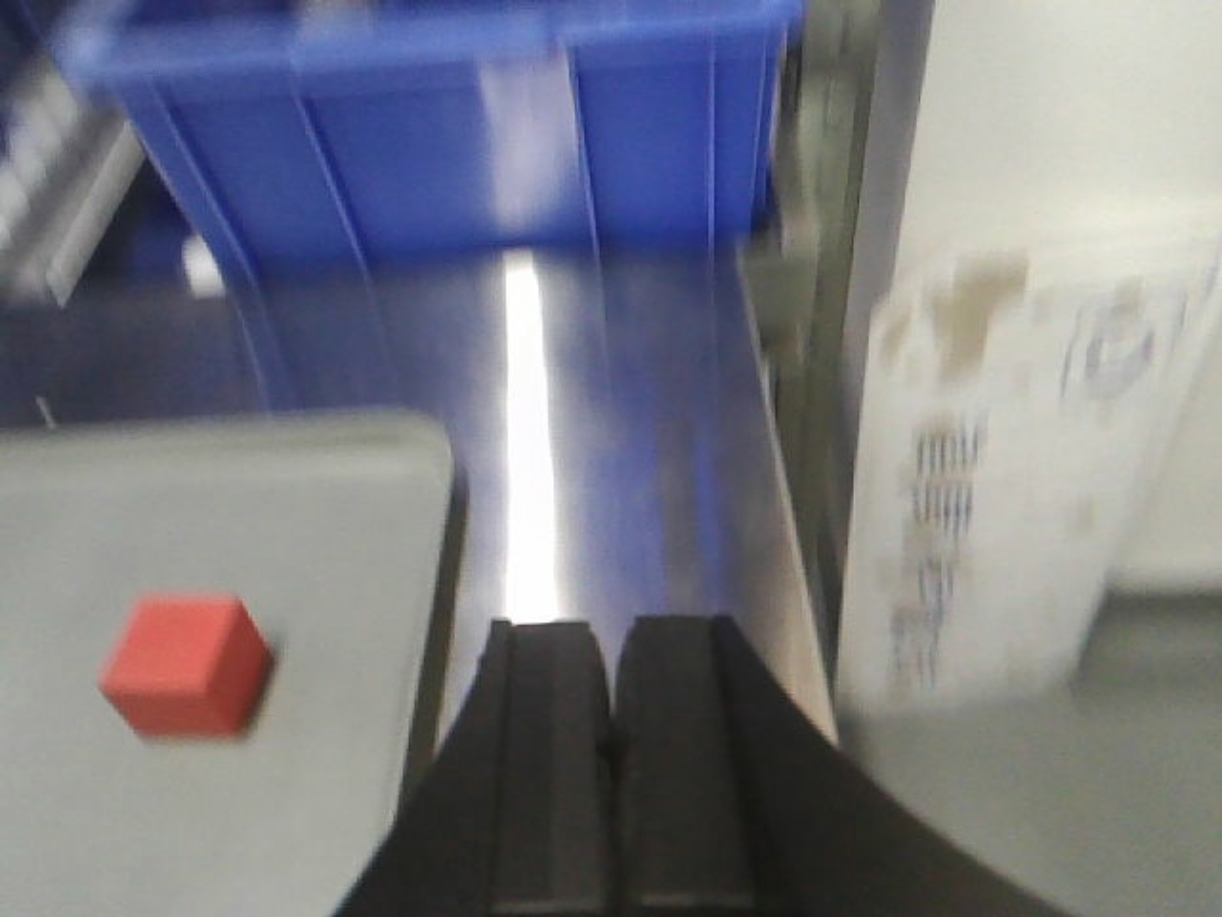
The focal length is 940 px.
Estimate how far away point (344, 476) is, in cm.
41.8
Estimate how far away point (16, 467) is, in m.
0.43
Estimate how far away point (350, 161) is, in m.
0.48
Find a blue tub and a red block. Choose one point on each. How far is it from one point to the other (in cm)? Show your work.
Blue tub: at (367, 134), depth ≈ 47.3 cm
Red block: at (188, 667), depth ≈ 30.5 cm
Difference in the image plane ≈ 22.4 cm
Depth difference = 47.3 - 30.5 = 16.8 cm
Distance = √(difference in the image plane² + depth difference²) = √(22.4² + 16.8²) = 28.0 cm
